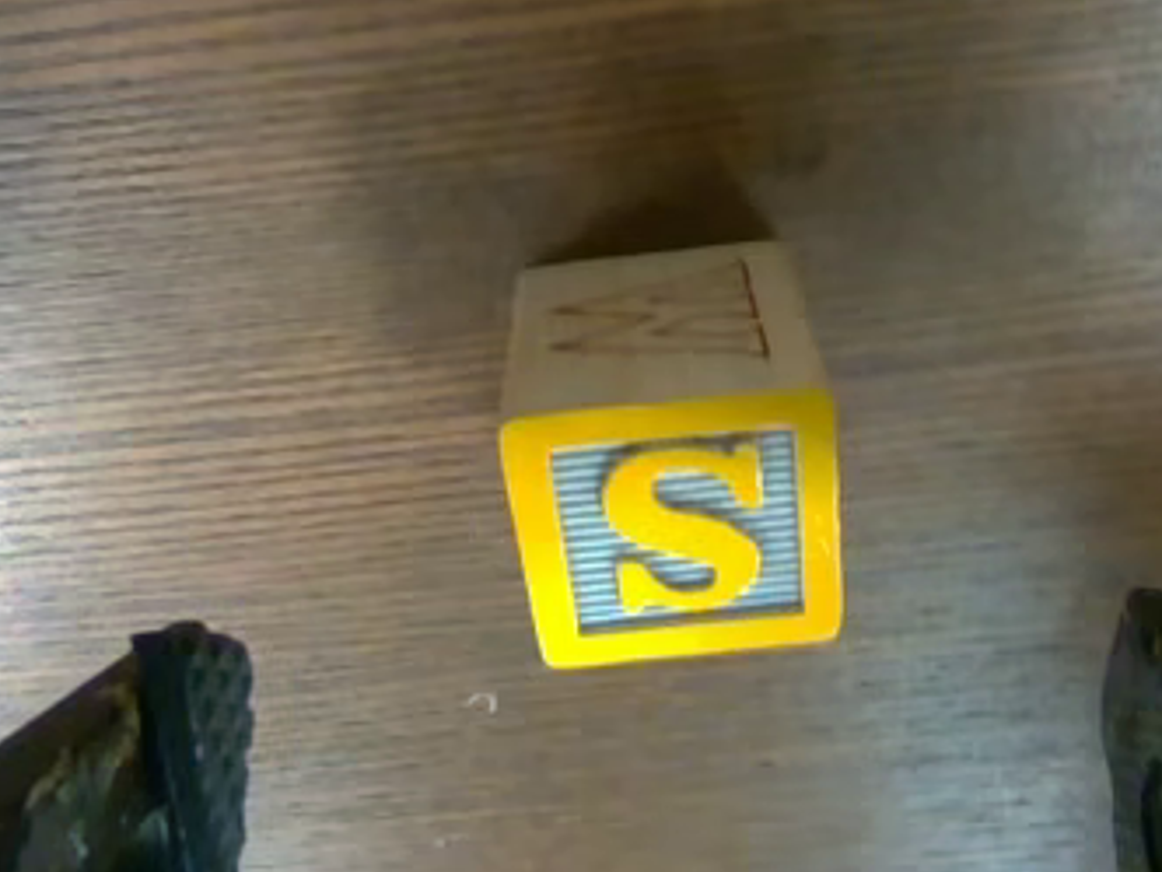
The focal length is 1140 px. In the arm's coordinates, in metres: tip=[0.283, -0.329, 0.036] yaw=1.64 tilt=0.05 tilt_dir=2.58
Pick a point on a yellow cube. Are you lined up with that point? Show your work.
Yellow cube: at (673, 428)
Going straight down, the gripper lands at: (626, 578)
Offset right in the picture: about 0.004 m
Offset up in the picture: about 0.017 m
Picture right, in the arm's axes = (cos(yaw), sin(yaw)) = (cos(1.64), sin(1.64)) = (-0.069, 0.998)
Picture up, in the arm's axes = (-sin(yaw), cos(yaw)) = (-0.998, -0.069)
Move = offset right * picture right + offset up * picture up = 0.004 * (-0.069, 0.998) + 0.017 * (-0.998, -0.069) = (-0.017, 0.003) m
Goal = tip + move = (0.283, -0.329) + (-0.017, 0.003) = (0.266, -0.326) m
Length of the move = sqrt((-0.017)^2 + 0.003^2) = 0.017 m
Lined up (within 0.02 m)? 0.017 < 0.02, so yes
